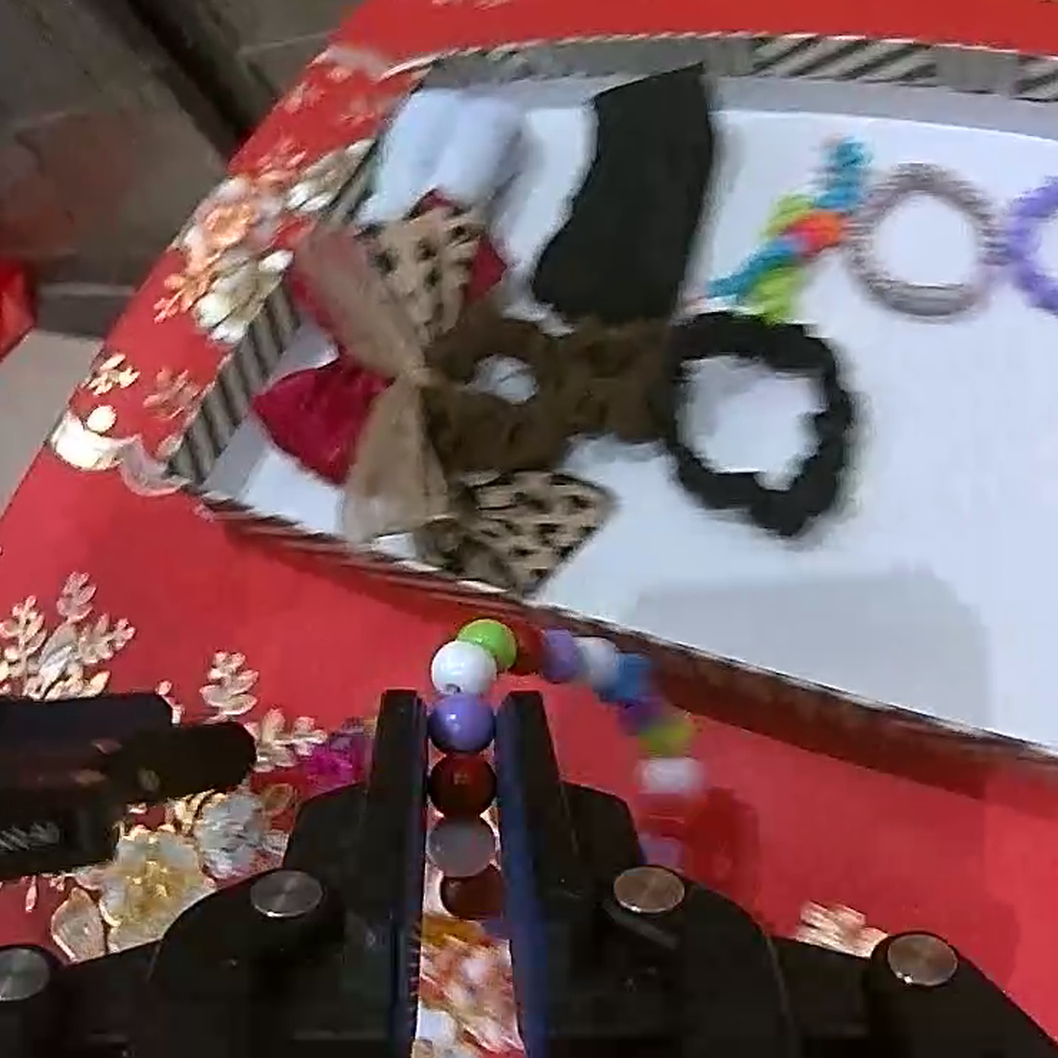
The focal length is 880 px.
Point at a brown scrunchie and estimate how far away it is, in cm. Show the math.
Position in the image: (594, 374)
Endpoints: (430, 383), (662, 391)
Size in pixels = sqrt((662 - 430)**2 + (391 - 383)**2) = 232 px
True size ~ 6.9 cm
Depth = focal length * true size / size in pixels = 880 * 6.9 / 232 = 26.2 cm
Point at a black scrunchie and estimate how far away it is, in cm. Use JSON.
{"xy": [722, 335], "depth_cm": 24.4}
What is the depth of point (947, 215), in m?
0.249
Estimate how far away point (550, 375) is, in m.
0.266
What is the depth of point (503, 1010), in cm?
19.8
